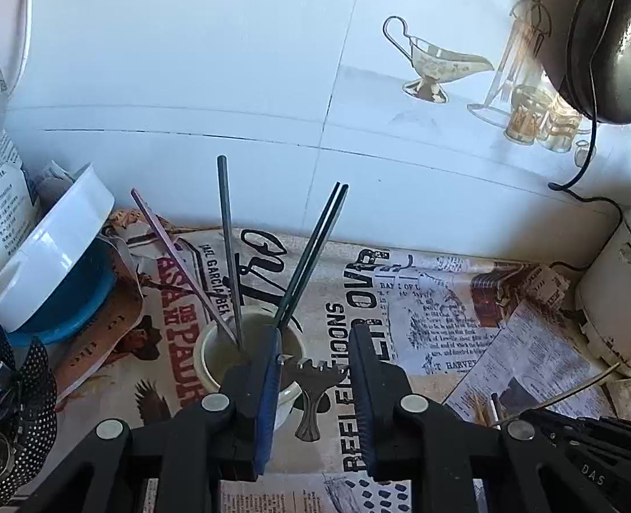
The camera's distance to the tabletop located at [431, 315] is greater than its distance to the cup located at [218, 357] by 18.2 centimetres.
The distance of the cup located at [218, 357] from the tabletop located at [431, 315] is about 29.9 centimetres.
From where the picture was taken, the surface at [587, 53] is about 24.0 centimetres away.
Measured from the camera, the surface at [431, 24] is 27.9 centimetres away.
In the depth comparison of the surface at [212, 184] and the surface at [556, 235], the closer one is the surface at [212, 184].
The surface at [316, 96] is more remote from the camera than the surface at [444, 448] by 26.6 centimetres.
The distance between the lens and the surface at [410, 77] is 32.0 centimetres.
